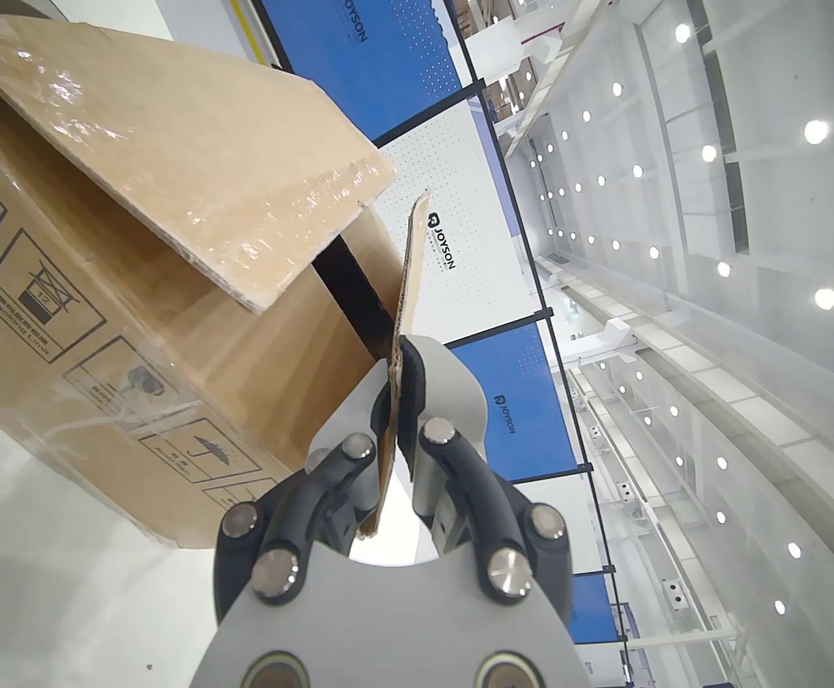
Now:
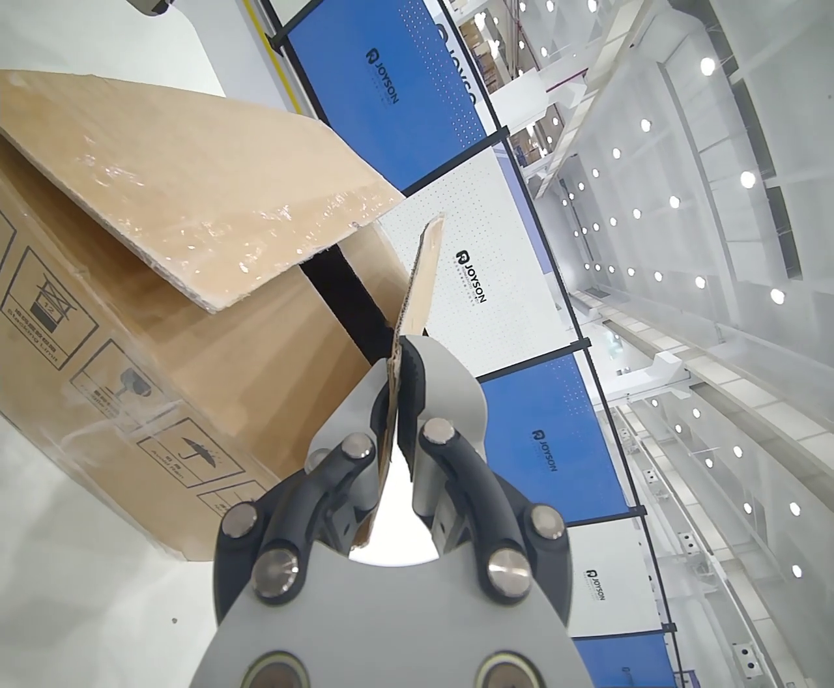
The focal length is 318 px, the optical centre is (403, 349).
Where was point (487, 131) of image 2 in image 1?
[463, 83]
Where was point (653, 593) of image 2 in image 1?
[594, 537]
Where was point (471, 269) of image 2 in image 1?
[441, 233]
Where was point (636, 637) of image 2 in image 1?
[579, 577]
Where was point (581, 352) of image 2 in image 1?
[543, 321]
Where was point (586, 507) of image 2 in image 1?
[539, 464]
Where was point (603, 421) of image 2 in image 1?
[558, 384]
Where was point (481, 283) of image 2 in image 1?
[451, 248]
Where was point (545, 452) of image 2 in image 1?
[505, 416]
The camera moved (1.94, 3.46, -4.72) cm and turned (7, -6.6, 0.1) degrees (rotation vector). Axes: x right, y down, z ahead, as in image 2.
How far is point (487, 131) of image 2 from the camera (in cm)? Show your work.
In image 1: (463, 83)
Lens distortion: too large to triangulate
Estimated depth ≈ 199.5 cm
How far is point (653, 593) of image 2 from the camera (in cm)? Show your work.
In image 1: (594, 537)
Lens distortion: too large to triangulate
Estimated depth ≈ 261.2 cm
